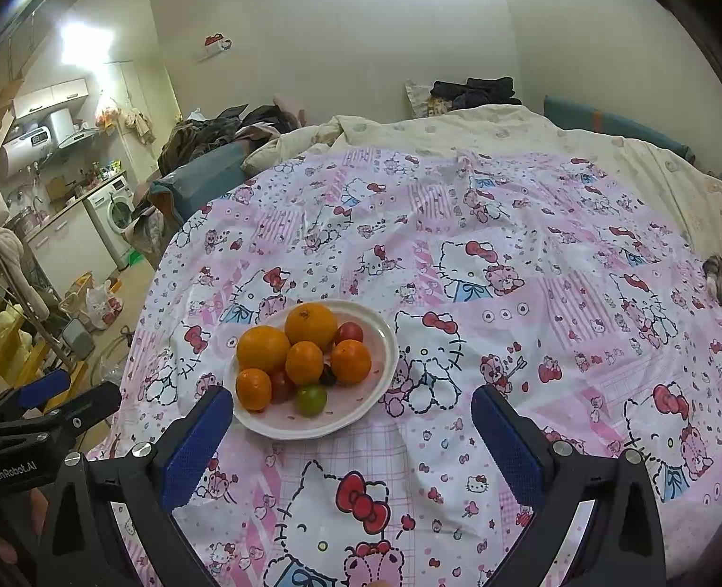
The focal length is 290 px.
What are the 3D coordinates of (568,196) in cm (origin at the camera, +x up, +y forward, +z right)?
(21.9, 49.9, 46.0)

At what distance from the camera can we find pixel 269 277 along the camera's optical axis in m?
0.453

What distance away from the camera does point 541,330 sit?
0.281 metres

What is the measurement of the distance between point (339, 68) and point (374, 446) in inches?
67.02

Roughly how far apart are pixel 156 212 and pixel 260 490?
856mm

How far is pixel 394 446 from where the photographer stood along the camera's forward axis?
226 millimetres

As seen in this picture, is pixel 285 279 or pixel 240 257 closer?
pixel 285 279

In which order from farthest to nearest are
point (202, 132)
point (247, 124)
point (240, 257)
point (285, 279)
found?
point (247, 124), point (202, 132), point (240, 257), point (285, 279)

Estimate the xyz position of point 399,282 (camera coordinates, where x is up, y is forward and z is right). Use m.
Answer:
(0.015, 0.395, 0.053)

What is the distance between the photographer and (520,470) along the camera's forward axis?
0.066m

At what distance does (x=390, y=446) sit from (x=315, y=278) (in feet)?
0.875

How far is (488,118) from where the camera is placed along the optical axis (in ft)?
3.366

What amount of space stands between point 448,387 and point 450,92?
5.098 feet

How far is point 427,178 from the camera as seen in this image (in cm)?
56.3

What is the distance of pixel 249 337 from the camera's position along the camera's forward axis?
0.303m

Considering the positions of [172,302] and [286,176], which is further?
[286,176]

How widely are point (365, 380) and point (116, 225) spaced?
2.900m

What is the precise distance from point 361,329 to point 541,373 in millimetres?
210

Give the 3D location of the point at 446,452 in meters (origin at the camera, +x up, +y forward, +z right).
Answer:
(-0.130, 0.209, 0.072)

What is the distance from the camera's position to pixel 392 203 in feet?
1.780

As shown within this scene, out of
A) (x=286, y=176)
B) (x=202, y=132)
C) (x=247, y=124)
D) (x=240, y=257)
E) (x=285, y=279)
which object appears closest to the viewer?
(x=285, y=279)

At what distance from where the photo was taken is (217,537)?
6.64 inches

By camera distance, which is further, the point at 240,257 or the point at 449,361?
the point at 240,257
